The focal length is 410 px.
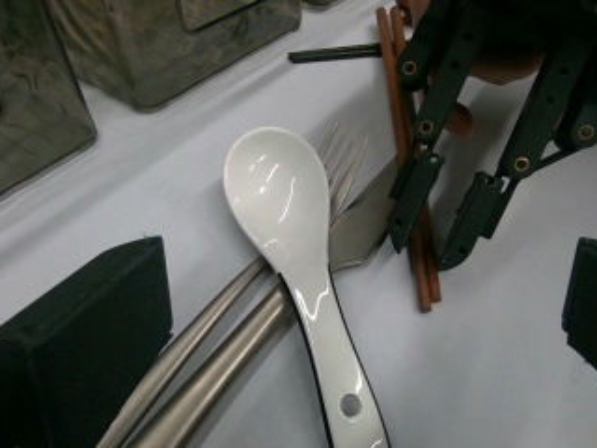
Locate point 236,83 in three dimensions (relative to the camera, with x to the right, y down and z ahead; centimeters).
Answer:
(-3.7, -8.5, 24.7)

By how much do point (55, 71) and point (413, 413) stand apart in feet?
0.627

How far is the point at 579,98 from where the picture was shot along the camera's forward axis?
134mm

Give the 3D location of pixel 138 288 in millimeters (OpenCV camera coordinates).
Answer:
(-29, 12, 76)

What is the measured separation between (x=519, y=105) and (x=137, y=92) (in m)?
0.227

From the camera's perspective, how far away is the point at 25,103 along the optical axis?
0.557ft

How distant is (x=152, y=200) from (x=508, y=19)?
159mm

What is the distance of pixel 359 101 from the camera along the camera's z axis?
0.240 m

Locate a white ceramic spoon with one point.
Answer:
[280,206]

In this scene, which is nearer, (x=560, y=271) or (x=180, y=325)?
(x=180, y=325)

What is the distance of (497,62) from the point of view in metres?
0.170

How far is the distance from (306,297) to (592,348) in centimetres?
8.3

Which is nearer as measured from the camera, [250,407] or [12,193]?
[250,407]

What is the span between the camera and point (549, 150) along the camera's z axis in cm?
21.8

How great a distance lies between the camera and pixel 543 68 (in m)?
0.135

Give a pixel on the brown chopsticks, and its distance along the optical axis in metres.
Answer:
[420,271], 0.157 metres

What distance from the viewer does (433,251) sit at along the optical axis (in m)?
0.166

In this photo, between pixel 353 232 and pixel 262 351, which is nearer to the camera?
pixel 262 351

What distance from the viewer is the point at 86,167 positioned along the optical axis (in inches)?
7.65
